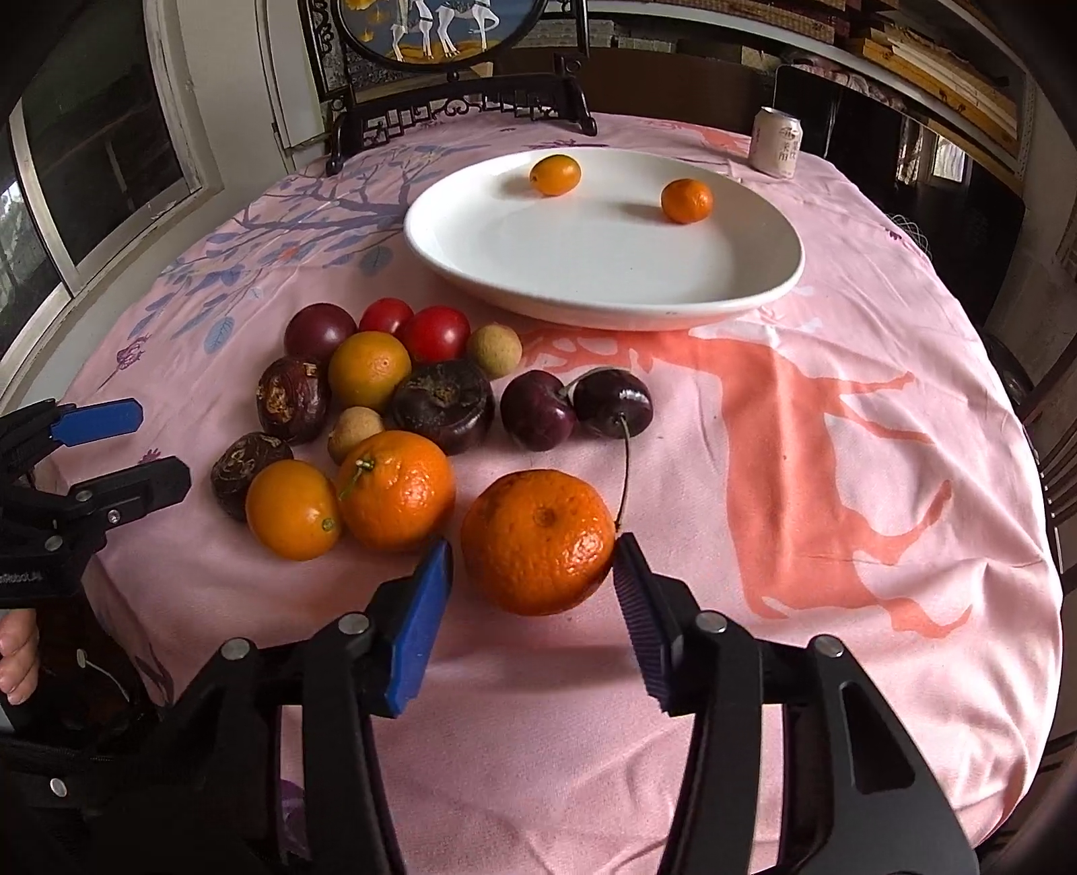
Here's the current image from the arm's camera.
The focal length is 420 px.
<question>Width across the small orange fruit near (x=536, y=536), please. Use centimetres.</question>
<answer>Somewhere near 4.3 cm.</answer>
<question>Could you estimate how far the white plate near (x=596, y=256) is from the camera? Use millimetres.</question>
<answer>232 mm, roughly.</answer>
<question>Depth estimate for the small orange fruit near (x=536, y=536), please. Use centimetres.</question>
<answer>I'd say 10.5 cm.</answer>
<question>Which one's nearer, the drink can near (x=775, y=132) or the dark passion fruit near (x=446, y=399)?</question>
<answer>Looks like the dark passion fruit.</answer>
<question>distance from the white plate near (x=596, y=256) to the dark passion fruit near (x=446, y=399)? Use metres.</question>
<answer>approx 0.143 m</answer>
